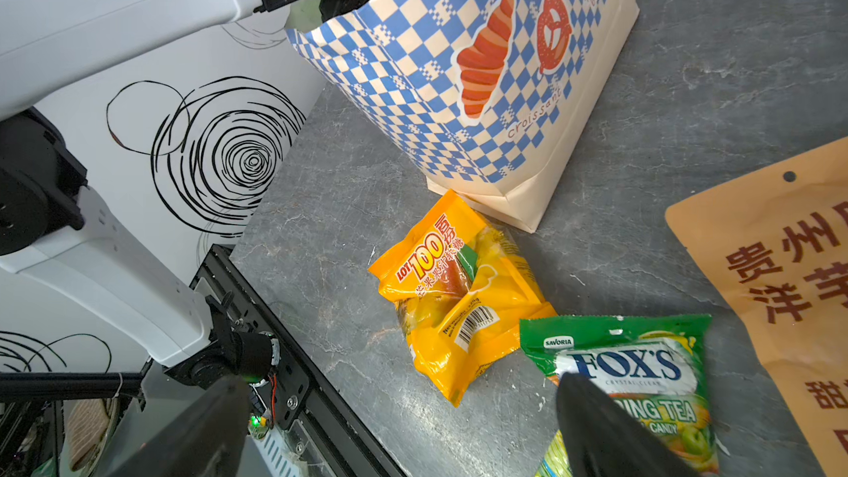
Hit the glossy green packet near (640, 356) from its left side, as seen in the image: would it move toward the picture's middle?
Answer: no
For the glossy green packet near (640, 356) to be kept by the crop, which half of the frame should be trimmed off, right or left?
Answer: left
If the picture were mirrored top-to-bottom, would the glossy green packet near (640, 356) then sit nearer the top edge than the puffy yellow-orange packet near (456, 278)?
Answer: yes
